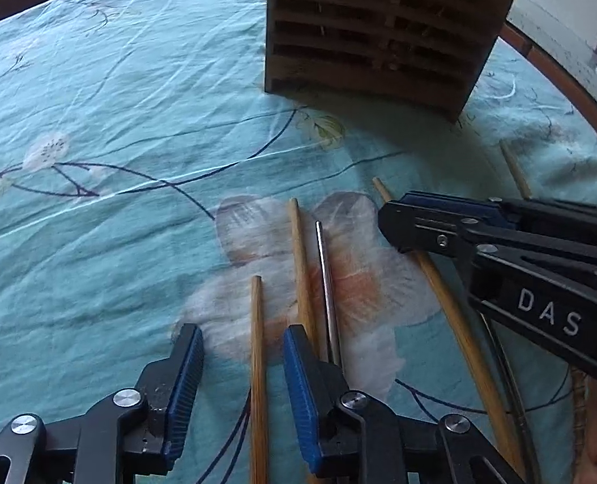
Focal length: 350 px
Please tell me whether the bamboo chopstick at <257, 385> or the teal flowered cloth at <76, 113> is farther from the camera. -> the teal flowered cloth
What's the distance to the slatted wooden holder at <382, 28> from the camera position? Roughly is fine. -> 7 in
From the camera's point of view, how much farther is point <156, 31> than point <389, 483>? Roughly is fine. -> 7 in
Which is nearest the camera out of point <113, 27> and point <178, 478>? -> point <178, 478>
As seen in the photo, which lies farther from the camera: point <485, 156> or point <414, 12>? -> point <485, 156>
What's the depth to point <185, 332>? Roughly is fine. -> 4 in
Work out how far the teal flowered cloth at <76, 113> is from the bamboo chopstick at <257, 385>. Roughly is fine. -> 7 in
